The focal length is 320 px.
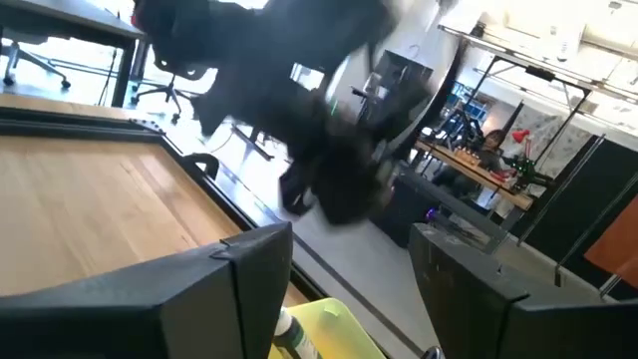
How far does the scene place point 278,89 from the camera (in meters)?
0.223

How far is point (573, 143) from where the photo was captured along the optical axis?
11.599ft

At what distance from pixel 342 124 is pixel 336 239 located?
227.8 cm

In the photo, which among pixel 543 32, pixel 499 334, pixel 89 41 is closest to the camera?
pixel 499 334

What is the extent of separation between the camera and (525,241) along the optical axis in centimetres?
395.2

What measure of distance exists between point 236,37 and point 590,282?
4.670 metres

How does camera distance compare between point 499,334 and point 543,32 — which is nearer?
point 499,334

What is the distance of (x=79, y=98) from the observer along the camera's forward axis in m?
2.510

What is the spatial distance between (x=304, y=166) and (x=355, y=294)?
1871mm

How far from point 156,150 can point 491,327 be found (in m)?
0.763

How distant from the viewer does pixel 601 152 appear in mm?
3515

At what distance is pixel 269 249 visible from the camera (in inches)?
3.29

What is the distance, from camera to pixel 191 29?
21.1cm

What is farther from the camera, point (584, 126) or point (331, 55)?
point (584, 126)

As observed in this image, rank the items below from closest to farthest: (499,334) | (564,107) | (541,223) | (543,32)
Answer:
(499,334), (564,107), (541,223), (543,32)

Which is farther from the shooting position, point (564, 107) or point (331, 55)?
point (564, 107)

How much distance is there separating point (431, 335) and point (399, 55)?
251.8 centimetres

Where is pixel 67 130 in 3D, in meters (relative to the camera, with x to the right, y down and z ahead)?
(-0.479, -0.091, 0.593)

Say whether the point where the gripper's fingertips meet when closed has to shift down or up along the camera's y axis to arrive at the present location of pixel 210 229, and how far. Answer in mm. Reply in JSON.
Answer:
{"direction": "down", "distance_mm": 68}

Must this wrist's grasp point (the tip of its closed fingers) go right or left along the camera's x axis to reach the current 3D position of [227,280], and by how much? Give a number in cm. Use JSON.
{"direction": "left", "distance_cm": 3.0}

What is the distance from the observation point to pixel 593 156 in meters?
3.556

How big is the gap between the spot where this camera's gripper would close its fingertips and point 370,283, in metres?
2.176

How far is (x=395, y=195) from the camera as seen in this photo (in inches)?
115.98

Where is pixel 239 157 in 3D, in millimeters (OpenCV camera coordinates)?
(-811, -209, 3051)

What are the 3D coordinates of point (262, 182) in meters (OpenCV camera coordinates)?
(-0.538, 0.032, 2.763)

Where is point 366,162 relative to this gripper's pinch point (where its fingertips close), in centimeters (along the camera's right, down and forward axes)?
(2.1, -3.2, 14.2)

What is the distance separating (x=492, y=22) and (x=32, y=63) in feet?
17.381
